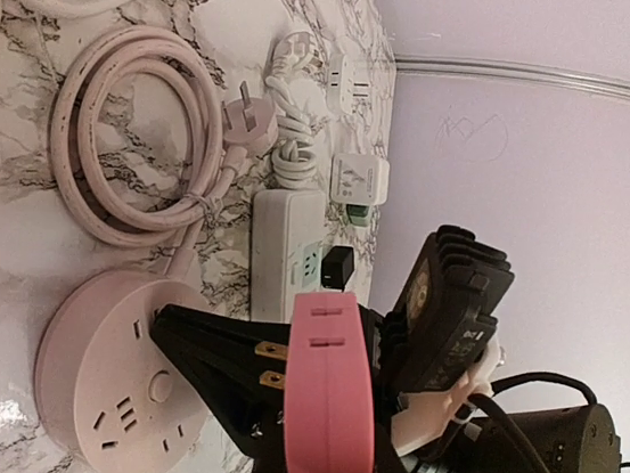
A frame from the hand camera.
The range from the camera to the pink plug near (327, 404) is 6.6 centimetres.
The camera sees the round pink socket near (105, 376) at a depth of 12.5 centimetres.
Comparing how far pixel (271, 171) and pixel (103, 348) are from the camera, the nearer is pixel (103, 348).
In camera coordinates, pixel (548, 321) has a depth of 66.4 centimetres.
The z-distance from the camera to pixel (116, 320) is 13.1 centimetres.
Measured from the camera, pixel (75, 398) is 11.0 centimetres away.
